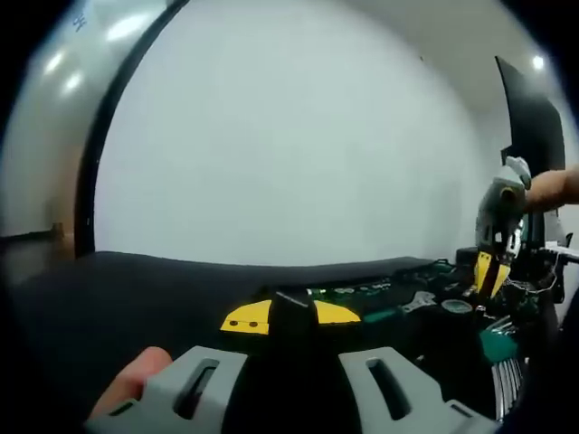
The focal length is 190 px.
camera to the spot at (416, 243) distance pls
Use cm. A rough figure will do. 78 centimeters
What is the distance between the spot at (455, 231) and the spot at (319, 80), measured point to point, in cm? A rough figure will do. 125 centimeters
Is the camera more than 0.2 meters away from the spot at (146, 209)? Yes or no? Yes
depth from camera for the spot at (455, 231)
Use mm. 966 millimeters
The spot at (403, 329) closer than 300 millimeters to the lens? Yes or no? Yes
